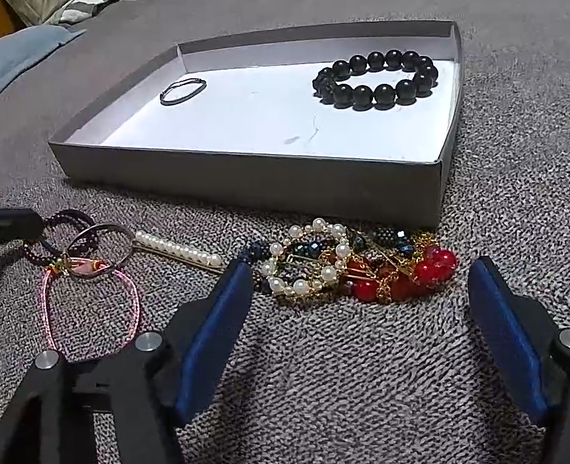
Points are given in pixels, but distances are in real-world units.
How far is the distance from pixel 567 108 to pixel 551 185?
8.8 cm

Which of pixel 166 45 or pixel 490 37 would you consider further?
pixel 166 45

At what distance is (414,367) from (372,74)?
9.14 inches

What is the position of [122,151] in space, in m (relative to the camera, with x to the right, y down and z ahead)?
(-0.098, -0.043, 0.208)

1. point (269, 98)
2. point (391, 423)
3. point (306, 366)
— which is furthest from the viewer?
point (269, 98)

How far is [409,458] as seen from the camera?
0.330ft

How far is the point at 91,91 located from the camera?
424mm

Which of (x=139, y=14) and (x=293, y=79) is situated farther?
(x=139, y=14)

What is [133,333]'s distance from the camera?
0.496 ft

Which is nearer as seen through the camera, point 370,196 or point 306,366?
point 306,366

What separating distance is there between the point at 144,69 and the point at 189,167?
0.708 ft

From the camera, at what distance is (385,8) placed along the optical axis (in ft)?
1.309

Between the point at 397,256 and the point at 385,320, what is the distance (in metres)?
0.029

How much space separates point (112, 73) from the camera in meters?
0.451

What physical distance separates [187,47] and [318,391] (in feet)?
1.197

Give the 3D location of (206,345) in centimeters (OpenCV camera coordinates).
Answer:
(-1.8, 2.6, 8.2)

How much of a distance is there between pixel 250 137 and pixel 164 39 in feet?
1.224

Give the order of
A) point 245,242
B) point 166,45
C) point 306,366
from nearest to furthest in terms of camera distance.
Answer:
point 306,366 < point 245,242 < point 166,45

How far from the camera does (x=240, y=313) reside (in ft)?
0.354

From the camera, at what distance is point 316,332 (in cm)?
13.9

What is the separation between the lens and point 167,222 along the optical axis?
207 millimetres

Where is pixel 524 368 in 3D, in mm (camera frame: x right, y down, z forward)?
(46, 30, 62)

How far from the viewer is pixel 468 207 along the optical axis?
0.523ft
